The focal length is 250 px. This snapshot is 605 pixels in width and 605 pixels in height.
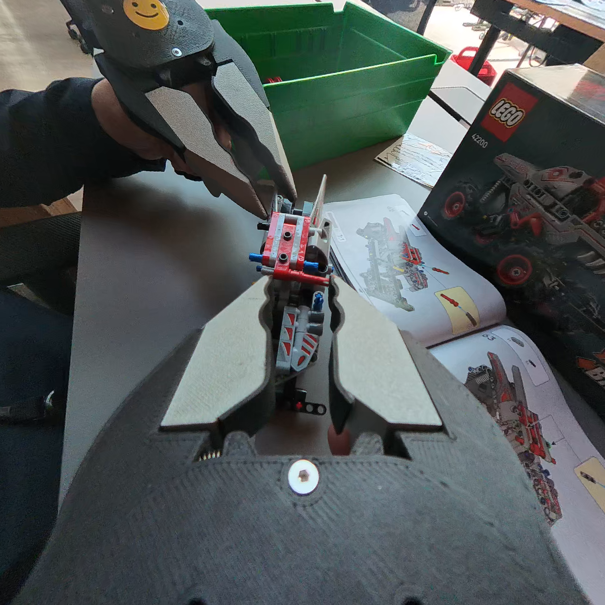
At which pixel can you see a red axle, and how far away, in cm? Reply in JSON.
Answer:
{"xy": [302, 278], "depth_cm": 14.4}

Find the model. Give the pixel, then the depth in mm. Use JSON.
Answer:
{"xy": [288, 245], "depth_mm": 150}

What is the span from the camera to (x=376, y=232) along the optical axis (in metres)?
0.286

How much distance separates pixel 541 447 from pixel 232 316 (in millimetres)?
246

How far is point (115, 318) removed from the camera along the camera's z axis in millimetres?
211

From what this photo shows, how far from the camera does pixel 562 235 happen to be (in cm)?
19.0

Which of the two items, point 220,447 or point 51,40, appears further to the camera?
point 51,40

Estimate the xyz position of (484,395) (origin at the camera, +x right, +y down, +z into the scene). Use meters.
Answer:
(0.139, 0.071, 0.194)

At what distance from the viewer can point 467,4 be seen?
3.657 metres

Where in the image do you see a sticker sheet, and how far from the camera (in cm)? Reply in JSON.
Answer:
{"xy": [412, 160], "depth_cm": 37.5}

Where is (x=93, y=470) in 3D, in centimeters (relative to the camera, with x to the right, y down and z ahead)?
(-4.4, 3.6, 5.4)

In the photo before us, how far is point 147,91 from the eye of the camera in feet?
0.527

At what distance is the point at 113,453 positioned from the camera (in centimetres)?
5.7

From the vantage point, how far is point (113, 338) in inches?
7.99

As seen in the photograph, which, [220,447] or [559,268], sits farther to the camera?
[559,268]

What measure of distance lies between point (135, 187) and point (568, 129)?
1.281 feet

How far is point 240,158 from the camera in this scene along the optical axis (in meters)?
0.221

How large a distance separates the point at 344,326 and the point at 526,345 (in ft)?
0.696

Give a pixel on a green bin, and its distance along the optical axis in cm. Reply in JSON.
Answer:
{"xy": [343, 91], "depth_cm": 27.6}

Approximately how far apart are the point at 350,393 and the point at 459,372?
172 millimetres

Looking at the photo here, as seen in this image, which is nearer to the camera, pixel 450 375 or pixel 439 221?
pixel 450 375
